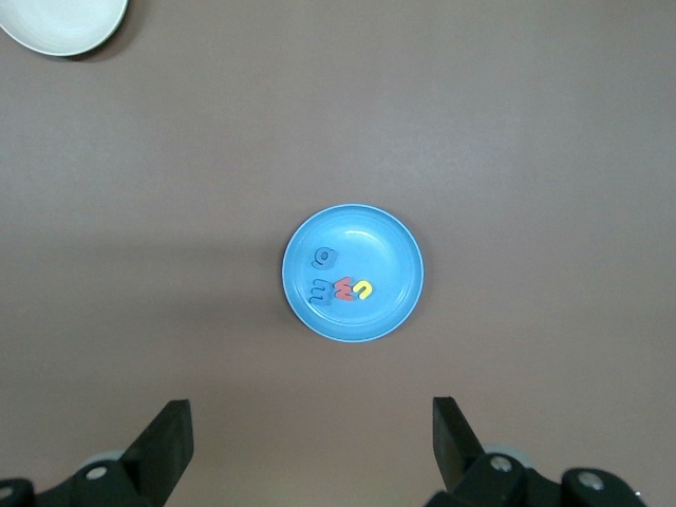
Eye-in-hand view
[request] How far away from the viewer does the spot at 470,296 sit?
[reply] I'd say 59.3 cm.
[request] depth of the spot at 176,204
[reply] Depth: 58.6 cm.
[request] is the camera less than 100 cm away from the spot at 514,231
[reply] Yes.
